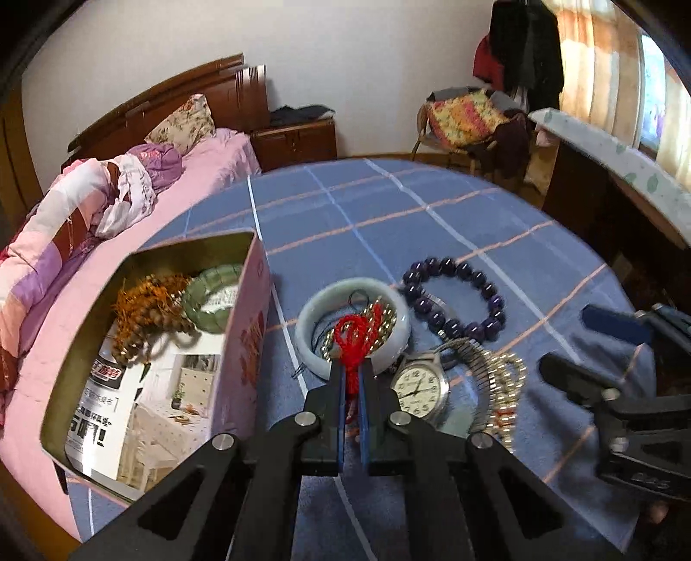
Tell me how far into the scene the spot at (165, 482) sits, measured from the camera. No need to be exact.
4 centimetres, roughly.

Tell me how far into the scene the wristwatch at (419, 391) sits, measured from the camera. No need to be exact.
13 centimetres, roughly.

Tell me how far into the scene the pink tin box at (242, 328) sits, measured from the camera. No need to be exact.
14 centimetres, roughly.

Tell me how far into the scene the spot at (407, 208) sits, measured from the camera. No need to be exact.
28 centimetres, roughly.

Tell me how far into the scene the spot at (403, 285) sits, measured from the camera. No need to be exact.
20 centimetres, roughly.

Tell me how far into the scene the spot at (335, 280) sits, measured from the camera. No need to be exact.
21 centimetres, roughly.

